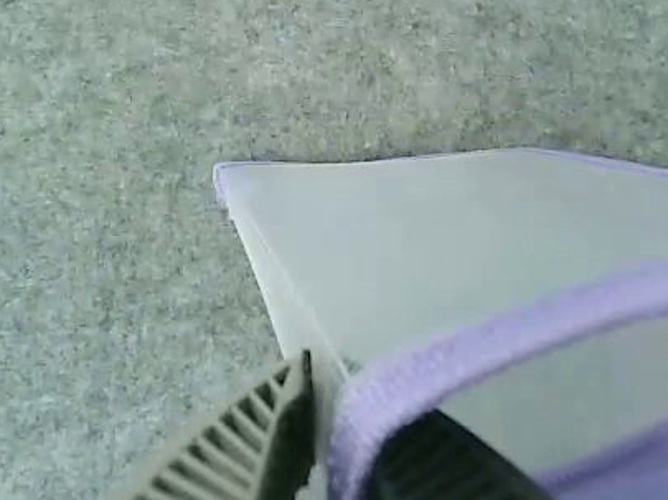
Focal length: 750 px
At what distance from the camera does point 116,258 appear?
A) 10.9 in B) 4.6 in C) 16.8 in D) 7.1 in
A
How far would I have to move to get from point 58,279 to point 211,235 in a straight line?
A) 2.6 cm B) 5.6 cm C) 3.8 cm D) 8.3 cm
B
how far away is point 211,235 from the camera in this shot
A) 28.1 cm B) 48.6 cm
A
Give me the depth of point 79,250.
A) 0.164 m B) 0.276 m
B
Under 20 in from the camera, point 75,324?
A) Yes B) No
A
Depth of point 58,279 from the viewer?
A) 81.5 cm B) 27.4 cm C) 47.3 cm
B
